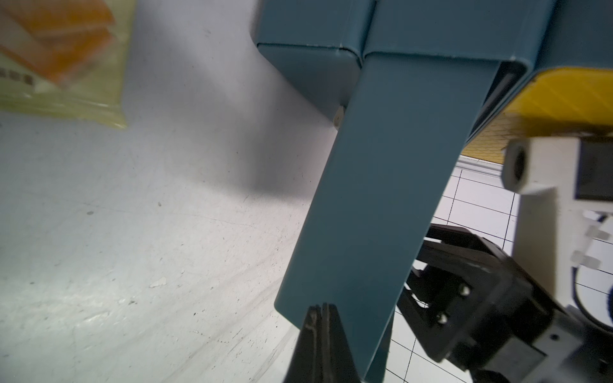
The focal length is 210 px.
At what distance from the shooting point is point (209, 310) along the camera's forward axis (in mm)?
181

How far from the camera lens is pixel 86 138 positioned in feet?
0.280

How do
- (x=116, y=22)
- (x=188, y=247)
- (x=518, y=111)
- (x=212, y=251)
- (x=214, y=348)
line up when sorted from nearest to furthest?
(x=116, y=22)
(x=518, y=111)
(x=188, y=247)
(x=212, y=251)
(x=214, y=348)

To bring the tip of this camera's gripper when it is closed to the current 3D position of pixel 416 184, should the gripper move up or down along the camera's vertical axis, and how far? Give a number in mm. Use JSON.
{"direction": "up", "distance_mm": 54}

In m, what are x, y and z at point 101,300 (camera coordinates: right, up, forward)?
(-0.107, -0.051, 0.107)

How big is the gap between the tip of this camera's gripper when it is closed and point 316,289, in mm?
24

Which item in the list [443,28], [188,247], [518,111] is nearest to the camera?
[443,28]

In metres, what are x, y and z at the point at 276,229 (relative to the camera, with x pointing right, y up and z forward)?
(-0.044, -0.040, 0.243)

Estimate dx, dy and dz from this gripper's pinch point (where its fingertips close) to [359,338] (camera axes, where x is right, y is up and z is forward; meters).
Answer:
(0.022, -0.018, 0.013)

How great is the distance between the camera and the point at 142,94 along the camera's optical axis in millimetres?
97

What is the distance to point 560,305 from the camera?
11.0 centimetres

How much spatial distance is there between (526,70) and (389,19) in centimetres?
6.3

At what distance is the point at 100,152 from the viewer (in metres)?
0.090

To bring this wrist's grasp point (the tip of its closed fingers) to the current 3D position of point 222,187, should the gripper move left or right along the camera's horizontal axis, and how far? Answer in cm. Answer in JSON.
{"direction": "left", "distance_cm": 6.7}

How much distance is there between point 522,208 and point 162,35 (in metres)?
0.220

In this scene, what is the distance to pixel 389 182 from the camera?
107 millimetres

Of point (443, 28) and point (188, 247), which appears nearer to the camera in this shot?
point (443, 28)

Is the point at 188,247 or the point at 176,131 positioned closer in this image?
the point at 176,131

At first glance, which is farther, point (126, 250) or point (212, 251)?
point (212, 251)

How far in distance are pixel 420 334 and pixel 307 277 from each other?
8.4 cm

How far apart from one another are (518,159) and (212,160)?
190 mm

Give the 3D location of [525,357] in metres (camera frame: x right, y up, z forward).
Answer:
(0.109, -0.081, 0.111)

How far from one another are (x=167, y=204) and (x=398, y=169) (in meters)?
0.128

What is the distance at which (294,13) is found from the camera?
12.5 centimetres

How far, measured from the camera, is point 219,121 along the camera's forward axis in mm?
137

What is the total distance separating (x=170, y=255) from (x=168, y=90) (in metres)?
0.091

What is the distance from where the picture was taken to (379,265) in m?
0.107
